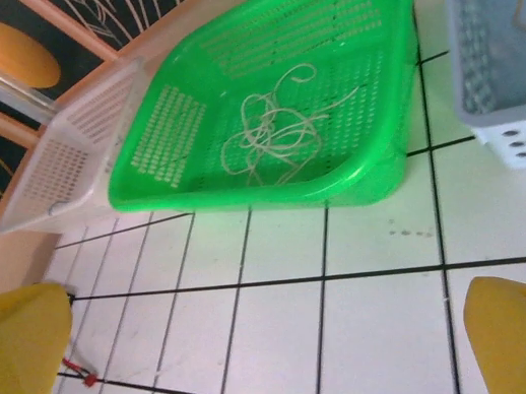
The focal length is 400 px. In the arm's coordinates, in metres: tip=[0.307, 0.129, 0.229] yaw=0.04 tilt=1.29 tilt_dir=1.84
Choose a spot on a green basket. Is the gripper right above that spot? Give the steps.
Green basket: at (338, 17)
Going straight down, the gripper lands: below the picture
Offset right in the picture: about -0.014 m
Offset up in the picture: about 0.370 m
Picture right, in the arm's axes = (cos(yaw), sin(yaw)) = (cos(0.04), sin(0.04)) = (0.999, 0.040)
Picture up, in the arm's axes = (-sin(yaw), cos(yaw)) = (-0.040, 0.999)
Move = offset right * picture right + offset up * picture up = -0.014 * (0.999, 0.040) + 0.370 * (-0.040, 0.999) = (-0.029, 0.369) m
New position = tip + move = (0.307, 0.129) + (-0.029, 0.369) = (0.278, 0.498) m
Distance to move = sqrt((-0.029)^2 + 0.369^2) = 0.370 m
Lined up (within 0.02 m)? 0.370 >= 0.02, so no
